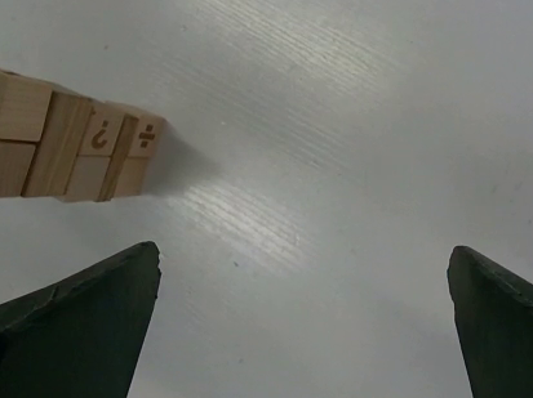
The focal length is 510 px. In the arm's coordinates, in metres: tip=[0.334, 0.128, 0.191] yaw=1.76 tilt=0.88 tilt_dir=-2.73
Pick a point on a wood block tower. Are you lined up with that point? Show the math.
Wood block tower: pixel (23, 137)
Spot straight below the gripper: (384, 215)
Offset right in the picture ≈ -0.163 m
Offset up in the picture ≈ 0.043 m
Picture right, in the arm's axes = (cos(yaw), sin(yaw)) = (cos(1.76), sin(1.76)) = (-0.188, 0.982)
Picture up, in the arm's axes = (-sin(yaw), cos(yaw)) = (-0.982, -0.188)
Move = offset right × picture right + offset up × picture up = -0.163 × (-0.188, 0.982) + 0.043 × (-0.982, -0.188) = (-0.012, -0.168) m
Goal = tip + move = (0.334, 0.128) + (-0.012, -0.168) = (0.322, -0.040) m
Distance to move = √((-0.012)² + (-0.168)²) = 0.168 m
Lined up (within 0.02 m)? 0.168 ≥ 0.02, so no
